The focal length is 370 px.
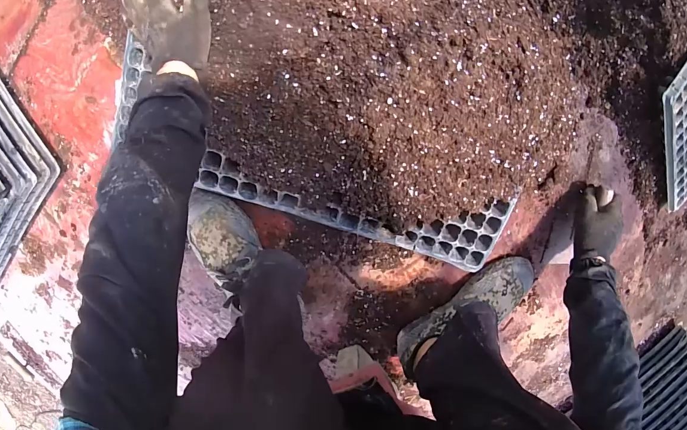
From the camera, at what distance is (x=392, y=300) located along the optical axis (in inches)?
21.69

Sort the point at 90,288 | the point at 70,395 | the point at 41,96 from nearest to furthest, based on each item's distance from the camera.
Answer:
the point at 70,395, the point at 90,288, the point at 41,96

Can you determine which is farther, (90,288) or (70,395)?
(90,288)

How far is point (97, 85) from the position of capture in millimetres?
417

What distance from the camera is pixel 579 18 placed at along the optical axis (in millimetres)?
350

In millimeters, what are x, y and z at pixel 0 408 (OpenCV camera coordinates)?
(-1318, 817, 824)

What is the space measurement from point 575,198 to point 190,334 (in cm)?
67.1

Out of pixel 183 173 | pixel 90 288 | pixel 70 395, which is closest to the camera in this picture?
pixel 70 395

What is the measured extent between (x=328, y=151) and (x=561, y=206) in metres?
0.361

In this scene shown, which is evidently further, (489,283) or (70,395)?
(489,283)

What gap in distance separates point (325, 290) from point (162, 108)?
351mm

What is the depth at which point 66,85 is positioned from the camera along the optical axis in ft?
1.356

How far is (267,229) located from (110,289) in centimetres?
29.4

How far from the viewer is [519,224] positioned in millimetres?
499

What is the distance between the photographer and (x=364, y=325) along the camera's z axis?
568 millimetres

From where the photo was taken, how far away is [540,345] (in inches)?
23.61

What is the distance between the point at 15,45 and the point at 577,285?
0.909 m

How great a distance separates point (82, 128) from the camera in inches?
17.35

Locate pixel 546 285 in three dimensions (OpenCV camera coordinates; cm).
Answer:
(34.5, 11.9, 54.5)

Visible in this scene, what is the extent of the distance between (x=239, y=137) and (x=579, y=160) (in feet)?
1.535

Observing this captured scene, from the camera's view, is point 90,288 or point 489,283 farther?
point 489,283

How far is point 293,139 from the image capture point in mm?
393

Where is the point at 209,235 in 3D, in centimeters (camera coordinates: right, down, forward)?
(-17.4, 2.8, 46.2)
